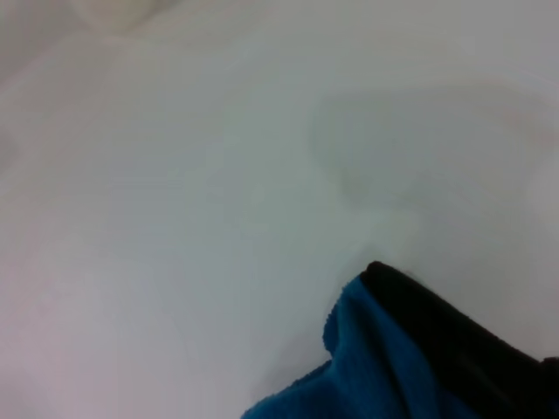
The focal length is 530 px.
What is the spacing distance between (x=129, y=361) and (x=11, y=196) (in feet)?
0.378

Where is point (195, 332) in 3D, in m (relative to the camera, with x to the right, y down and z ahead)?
(-0.036, 0.049, 0.214)

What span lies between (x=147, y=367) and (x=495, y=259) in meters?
0.140

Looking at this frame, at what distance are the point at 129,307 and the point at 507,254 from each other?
5.97 inches

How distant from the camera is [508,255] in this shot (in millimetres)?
187

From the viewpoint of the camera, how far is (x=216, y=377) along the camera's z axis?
204 millimetres

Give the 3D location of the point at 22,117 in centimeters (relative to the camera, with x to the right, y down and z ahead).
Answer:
(-14.5, -5.1, 29.4)

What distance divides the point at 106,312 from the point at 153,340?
2.7cm

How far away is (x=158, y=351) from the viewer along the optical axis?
215 millimetres

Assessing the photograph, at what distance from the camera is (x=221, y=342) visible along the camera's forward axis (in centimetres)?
20.9

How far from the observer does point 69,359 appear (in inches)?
8.88

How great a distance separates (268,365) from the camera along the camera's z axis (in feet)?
0.655

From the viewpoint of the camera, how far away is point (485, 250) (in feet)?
0.623

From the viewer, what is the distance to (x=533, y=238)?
18.9 cm

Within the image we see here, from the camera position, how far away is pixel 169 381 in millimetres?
209

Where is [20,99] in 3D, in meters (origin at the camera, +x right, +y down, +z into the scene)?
(-0.148, -0.063, 0.299)
